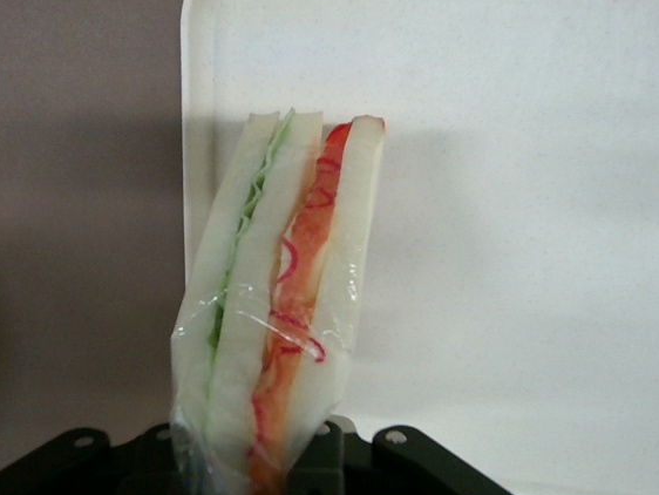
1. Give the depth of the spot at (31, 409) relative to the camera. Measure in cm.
26.9 cm
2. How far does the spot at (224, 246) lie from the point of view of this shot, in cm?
13.7 cm
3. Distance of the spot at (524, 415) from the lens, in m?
0.242 m
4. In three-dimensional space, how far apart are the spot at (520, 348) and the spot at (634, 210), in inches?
3.2 in
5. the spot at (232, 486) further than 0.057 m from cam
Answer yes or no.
Yes
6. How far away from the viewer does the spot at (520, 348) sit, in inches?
9.1 in
